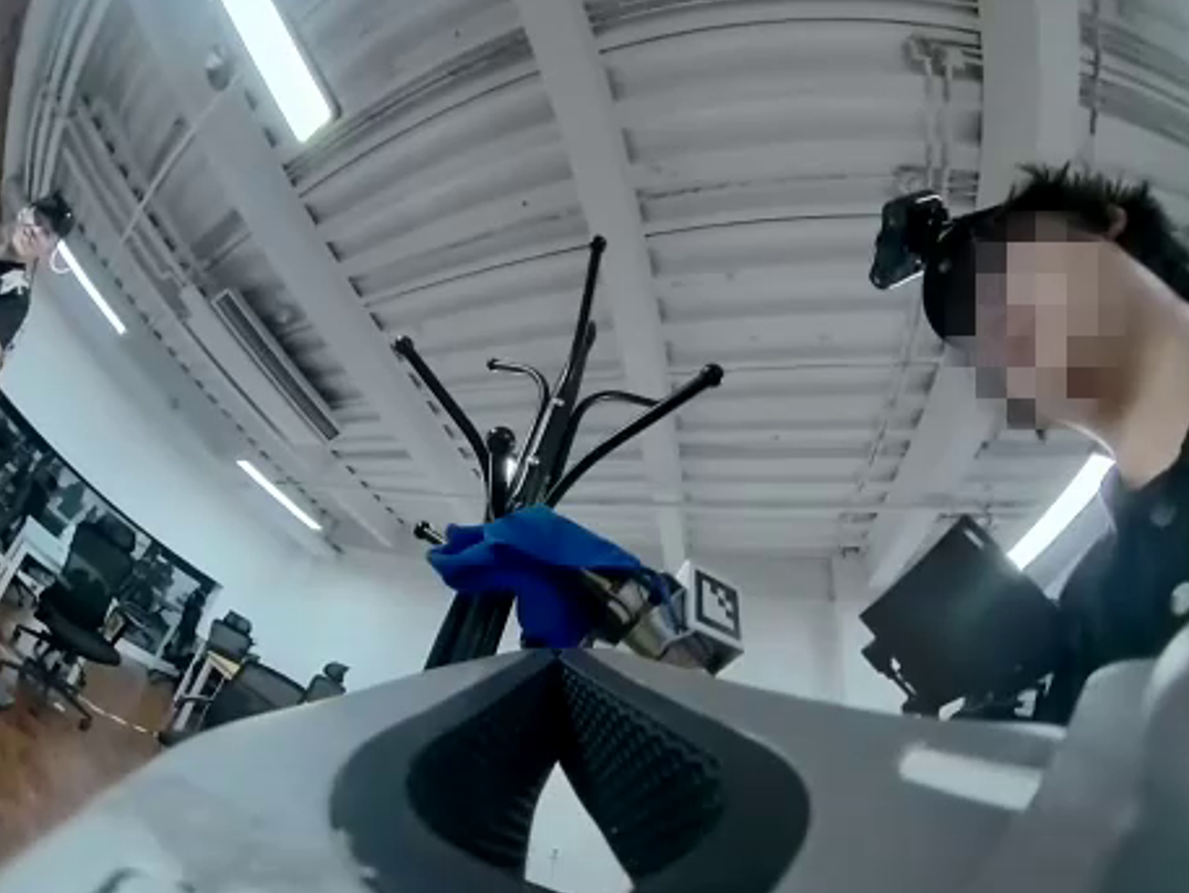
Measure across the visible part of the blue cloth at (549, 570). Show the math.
Physical size ≈ 8.4 cm
Opposite edges: (518, 615), (580, 526)
Size in pixels = √((580 - 518)² + (615 - 526)²) = 108 px
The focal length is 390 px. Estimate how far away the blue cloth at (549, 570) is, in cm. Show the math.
Depth = focal length · physical size / size in pixels = 390 · 8.4 / 108 = 30.3 cm
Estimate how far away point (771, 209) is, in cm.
133.7
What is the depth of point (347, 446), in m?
3.732
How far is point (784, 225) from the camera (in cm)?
136.6
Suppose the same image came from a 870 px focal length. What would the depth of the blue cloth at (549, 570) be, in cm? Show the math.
Depth = focal length · physical size / size in pixels = 870 · 8.4 / 108 = 67.7 cm
